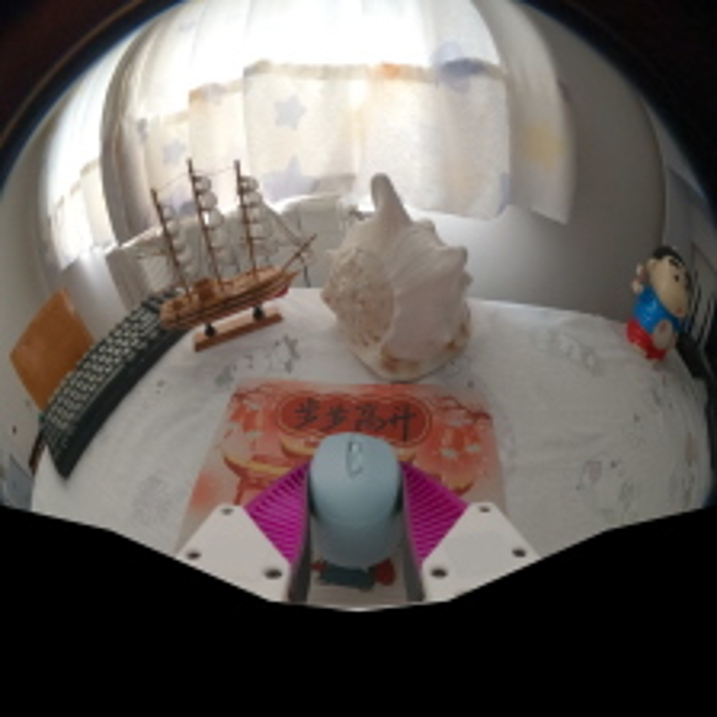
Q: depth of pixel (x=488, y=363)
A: 303 mm.
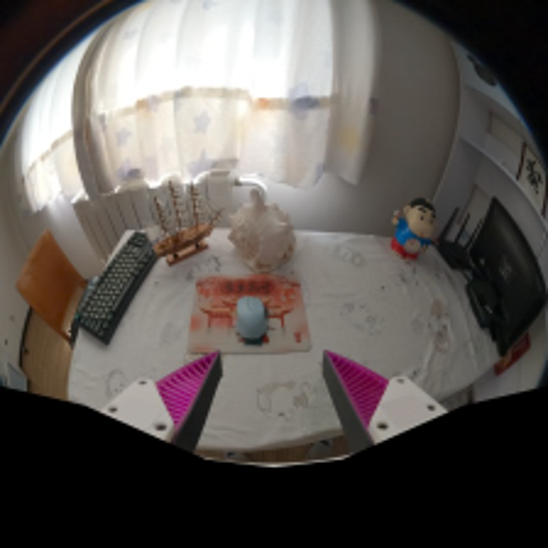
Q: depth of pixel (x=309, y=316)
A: 487 mm.
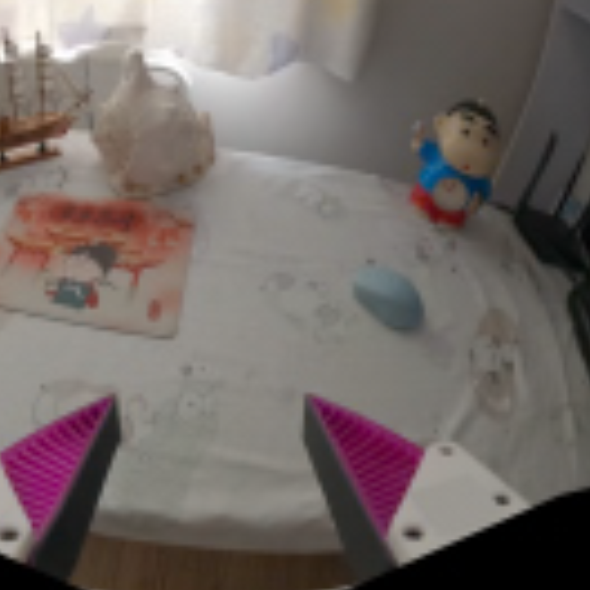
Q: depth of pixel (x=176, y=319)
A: 399 mm.
